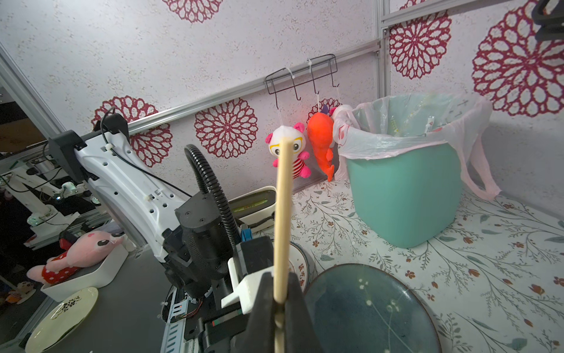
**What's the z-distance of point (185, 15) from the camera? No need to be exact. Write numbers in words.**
twenty-one inches

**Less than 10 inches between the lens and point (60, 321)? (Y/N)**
N

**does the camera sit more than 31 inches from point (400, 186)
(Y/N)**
N

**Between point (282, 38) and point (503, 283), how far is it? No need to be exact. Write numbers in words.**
twenty-nine inches

